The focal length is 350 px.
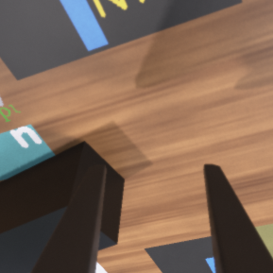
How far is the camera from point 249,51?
13.5 cm

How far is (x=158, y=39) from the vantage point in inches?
5.30

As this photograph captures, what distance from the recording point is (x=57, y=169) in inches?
6.74

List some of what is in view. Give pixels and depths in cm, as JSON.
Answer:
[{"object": "block", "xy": [27, 216], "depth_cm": 15.8}]

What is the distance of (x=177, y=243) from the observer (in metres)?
0.233

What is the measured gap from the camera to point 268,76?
143 millimetres

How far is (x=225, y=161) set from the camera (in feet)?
0.586

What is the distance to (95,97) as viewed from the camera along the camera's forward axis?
0.511ft

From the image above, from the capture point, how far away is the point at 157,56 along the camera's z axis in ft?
0.458
